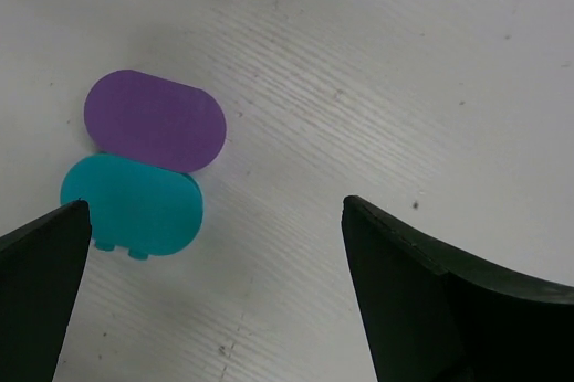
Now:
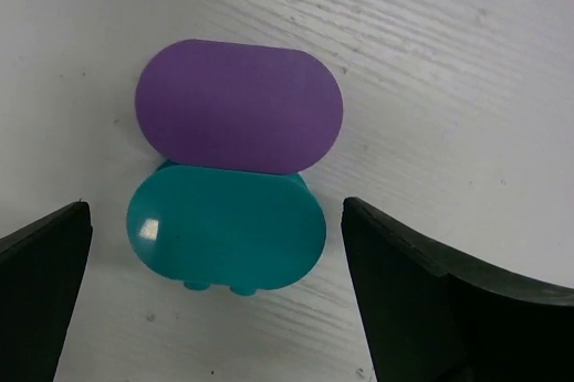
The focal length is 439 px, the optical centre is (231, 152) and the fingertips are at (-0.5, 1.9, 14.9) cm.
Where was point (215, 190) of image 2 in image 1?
[129, 176]
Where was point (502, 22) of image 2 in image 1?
[351, 101]
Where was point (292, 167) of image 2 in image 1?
[186, 167]
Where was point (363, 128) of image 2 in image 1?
[249, 159]
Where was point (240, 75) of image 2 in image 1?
[159, 99]
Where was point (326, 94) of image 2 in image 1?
[217, 121]
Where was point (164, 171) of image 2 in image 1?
[93, 157]
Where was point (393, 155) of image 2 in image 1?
[268, 182]
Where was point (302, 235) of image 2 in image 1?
[186, 218]
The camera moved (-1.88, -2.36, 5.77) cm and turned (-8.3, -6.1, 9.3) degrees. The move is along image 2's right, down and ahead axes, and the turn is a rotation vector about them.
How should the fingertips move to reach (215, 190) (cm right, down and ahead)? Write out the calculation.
Match in image 1: (129, 176)
Lens distortion: small
Without the rotation = (129, 176) rotated by (8.3, 6.1, -9.3) degrees = (177, 125)
Shift in y = 125 - 190 = -65 px
Pixels from centre = 125 - 152 = -27 px
Depth = (focal length * move down - pixels from centre * move ahead) / shift = (439 * (-2.36) - (-27) * 5.77) / (-65) = (-1036.04 - (-155.79)) / (-65) = -880.25 / (-65) = 13.5 cm
Right of the camera = (x - centre x) * depth / focal length = (215 - 231) * 13.5 / 439 = -0.5 cm
Down from the camera = (y - centre y) * depth / focal length = (190 - 152) * 13.5 / 439 = 1.2 cm
Offset = (right, down, depth) - fingertips = (-0.5, 1.2, 13.5) - (-0.5, 1.9, 14.9) = (0.0, -0.7, -1.4) cm
Between the fingers? maybe
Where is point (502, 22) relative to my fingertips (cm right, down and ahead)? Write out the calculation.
Match in image 1: (351, 101)
Lens distortion: small
Without the rotation = (351, 101) rotated by (8.3, 6.1, -9.3) degrees = (392, 8)
Shift in x = 392 - 502 = -110 px
Pixels from centre = 392 - 231 = 161 px
Depth = (focal length * move right - pixels from centre * move ahead) / shift = (439 * (-1.88) - 161 * 5.77) / (-110) = (-825.32 - 928.97) / (-110) = -1754.29 / (-110) = 15.9 cm
Right of the camera ≈ 10.0 cm
Down from the camera ≈ -4.8 cm
Offset = (right, down, depth) - fingertips = (10.0, -4.8, 15.9) - (-0.5, 1.9, 14.9) = (10.5, -6.7, 1.0) cm
Between the fingers? no
